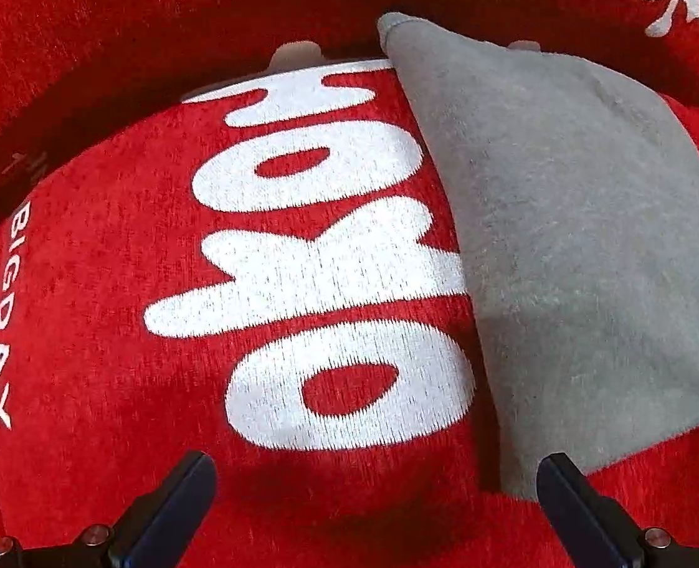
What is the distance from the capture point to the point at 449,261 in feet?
0.655

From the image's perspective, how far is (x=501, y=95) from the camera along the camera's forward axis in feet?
0.616

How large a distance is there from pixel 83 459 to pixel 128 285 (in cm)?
10.8

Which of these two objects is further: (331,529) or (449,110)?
(449,110)

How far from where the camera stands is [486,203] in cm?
17.3

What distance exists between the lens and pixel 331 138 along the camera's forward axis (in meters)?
0.235

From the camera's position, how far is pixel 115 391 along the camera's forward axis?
181 mm

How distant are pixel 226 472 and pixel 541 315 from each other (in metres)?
0.163

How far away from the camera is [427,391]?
0.174 metres

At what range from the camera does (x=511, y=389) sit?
0.489ft

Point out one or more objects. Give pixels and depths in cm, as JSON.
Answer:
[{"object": "red cover", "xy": [134, 304], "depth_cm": 20.0}]

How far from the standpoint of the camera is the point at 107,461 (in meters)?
0.167

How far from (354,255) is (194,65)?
197mm

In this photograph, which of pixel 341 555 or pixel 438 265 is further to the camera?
pixel 438 265

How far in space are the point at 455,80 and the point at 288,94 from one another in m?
0.122

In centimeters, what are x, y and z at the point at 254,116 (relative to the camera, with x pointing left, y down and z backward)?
(6.7, -11.9, -24.8)

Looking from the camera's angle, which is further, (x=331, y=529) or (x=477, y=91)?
(x=477, y=91)

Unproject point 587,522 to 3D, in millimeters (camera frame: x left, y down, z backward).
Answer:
(-57, 55, -65)
